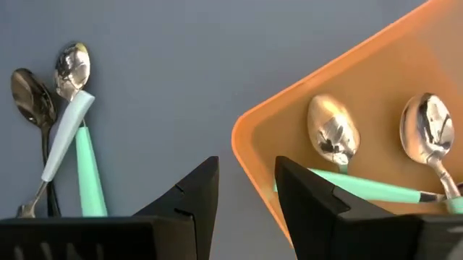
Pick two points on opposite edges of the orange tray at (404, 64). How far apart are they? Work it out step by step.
True size ≈ 12.6 cm
Edge pixels: (336, 58), (416, 188)
Size in pixels = √((416 - 336)² + (188 - 58)²) = 153 px
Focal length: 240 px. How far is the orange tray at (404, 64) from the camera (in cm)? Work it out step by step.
Distance from the camera = focal length · true size / size in pixels = 240 · 12.6 / 153 = 19.8 cm
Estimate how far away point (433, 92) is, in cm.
19.2
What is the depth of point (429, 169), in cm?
19.2
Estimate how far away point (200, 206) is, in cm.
6.5
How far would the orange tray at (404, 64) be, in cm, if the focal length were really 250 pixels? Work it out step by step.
Distance from the camera = focal length · true size / size in pixels = 250 · 12.6 / 153 = 20.6 cm
